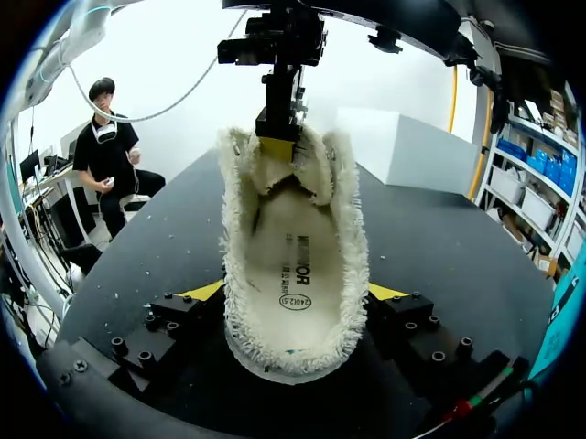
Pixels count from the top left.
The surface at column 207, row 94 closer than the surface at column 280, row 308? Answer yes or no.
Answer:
no
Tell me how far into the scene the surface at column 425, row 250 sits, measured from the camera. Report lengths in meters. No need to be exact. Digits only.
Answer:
0.18
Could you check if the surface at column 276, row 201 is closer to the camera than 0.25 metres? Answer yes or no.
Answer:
yes
